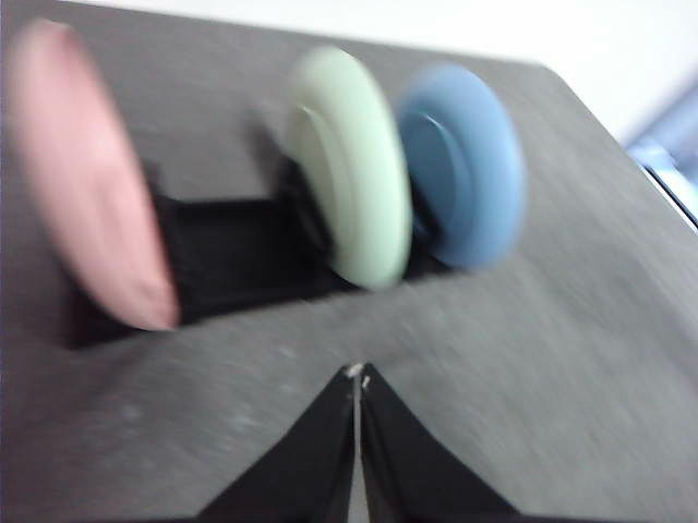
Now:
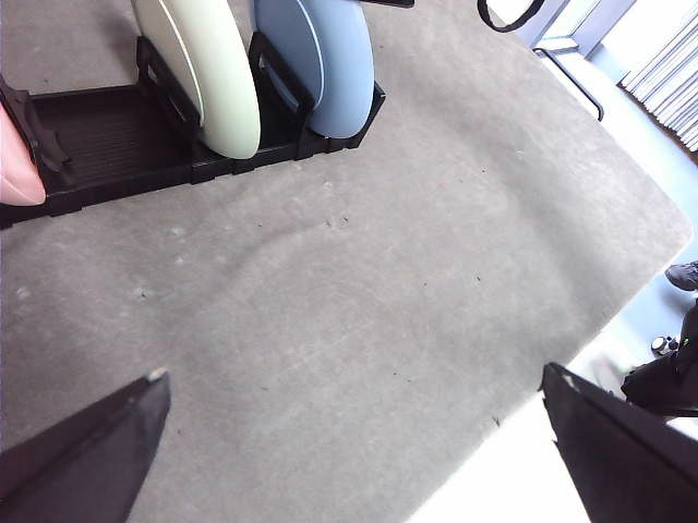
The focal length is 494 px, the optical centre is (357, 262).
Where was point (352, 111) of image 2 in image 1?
[481, 249]
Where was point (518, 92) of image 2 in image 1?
[637, 224]
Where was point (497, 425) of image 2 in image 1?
out of view
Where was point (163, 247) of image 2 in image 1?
[272, 371]
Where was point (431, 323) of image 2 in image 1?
[545, 494]
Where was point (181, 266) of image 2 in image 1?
[285, 393]
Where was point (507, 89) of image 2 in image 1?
[625, 220]
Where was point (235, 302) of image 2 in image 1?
hidden
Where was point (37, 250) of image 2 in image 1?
[155, 363]
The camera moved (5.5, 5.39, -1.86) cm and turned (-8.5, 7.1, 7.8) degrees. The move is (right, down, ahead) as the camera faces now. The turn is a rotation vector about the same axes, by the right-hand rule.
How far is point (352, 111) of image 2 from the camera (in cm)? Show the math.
In image 1: (481, 249)
Lens distortion: small
Corrected for the turn = (481, 249) rotated by (8.5, -7.1, -7.8) degrees = (411, 163)
Shift in x = 411 − 352 = 59 px
Pixels from centre = 411 − 357 = 54 px
Depth = (focal length × move right − pixels from centre × move ahead) ÷ shift = (494 × 5.5 − 54 × (-1.86)) ÷ 59 = (2717 − (-100.44)) ÷ 59 = 2817.44 ÷ 59 = 47.8 cm
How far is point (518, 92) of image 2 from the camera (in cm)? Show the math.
In image 1: (637, 224)
Lens distortion: small
Corrected for the turn = (637, 224) rotated by (8.5, -7.1, -7.8) degrees = (555, 121)
Shift in x = 555 − 518 = 37 px
Pixels from centre = 555 − 357 = 198 px
Depth = (focal length × move right − pixels from centre × move ahead) ÷ shift = (494 × 5.5 − 198 × (-1.86)) ÷ 37 = (2717 − (-368.28)) ÷ 37 = 3085.28 ÷ 37 = 83.4 cm
